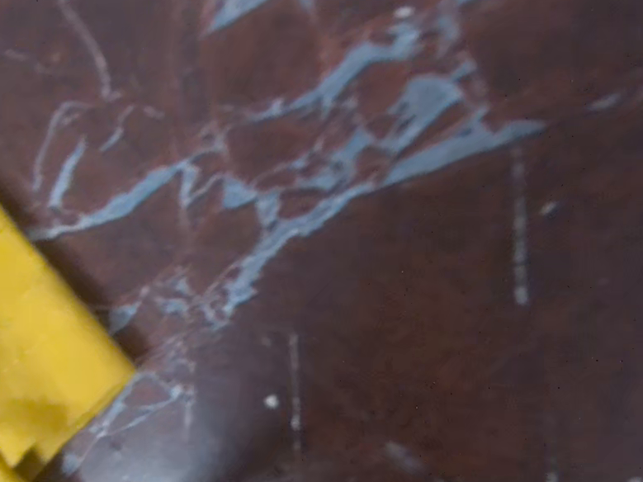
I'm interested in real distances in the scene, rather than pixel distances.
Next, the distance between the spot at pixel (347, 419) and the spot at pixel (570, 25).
6.1 cm
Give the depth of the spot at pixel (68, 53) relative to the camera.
9.4 cm
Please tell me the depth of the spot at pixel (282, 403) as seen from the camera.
9.2 cm
